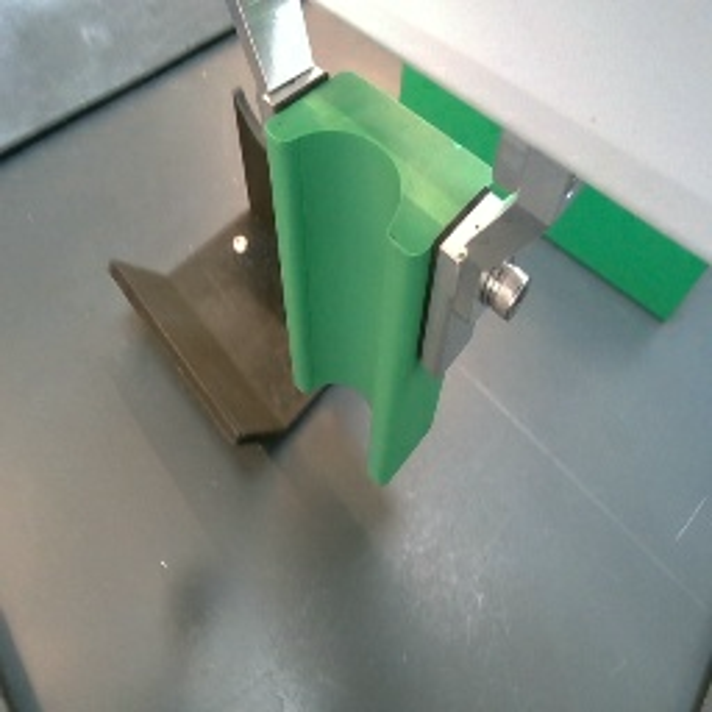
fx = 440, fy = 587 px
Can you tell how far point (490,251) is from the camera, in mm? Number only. 102
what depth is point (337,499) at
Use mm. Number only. 233
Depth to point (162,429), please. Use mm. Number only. 248
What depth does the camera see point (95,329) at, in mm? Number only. 276
